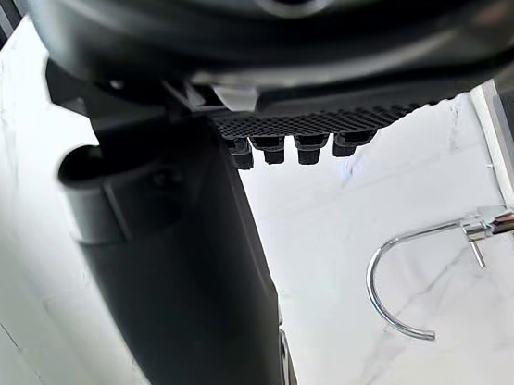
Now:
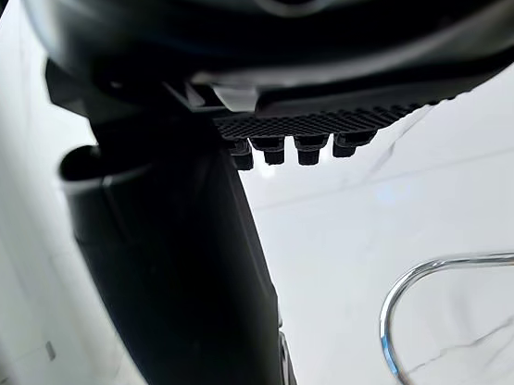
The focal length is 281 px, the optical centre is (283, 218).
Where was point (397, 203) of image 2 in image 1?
[362, 205]
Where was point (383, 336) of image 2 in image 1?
[370, 294]
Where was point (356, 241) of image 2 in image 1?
[338, 235]
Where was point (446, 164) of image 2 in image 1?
[389, 176]
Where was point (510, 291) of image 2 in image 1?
[442, 250]
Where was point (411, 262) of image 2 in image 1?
[378, 244]
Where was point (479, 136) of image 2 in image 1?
[405, 156]
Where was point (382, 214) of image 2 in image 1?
[354, 214]
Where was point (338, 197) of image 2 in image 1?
[321, 207]
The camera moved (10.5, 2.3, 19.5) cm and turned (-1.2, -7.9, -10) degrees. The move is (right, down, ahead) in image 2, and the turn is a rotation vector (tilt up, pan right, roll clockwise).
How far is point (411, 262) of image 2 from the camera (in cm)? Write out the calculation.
Same point in image 1: (378, 244)
Lens distortion: small
Corrected for the turn = (378, 244) rotated by (1.2, 7.9, 10) degrees = (417, 260)
Parallax in x = 417 - 411 = 6 px, too small to triangulate
Depth ≈ 51.0 cm
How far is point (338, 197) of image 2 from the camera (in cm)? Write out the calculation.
Same point in image 1: (321, 207)
Lens distortion: small
Corrected for the turn = (321, 207) rotated by (1.2, 7.9, 10) degrees = (363, 211)
Parallax in x = 363 - 338 = 25 px
Pixels from centre = 363 - 283 = 80 px
Depth = (focal length · move right - pixels from centre · move ahead) / parallax = (281 · 10.5 - 80 · 19.5) / 25 = (2950.5 - 1560) / 25 = 1390.5 / 25 = 55.6 cm
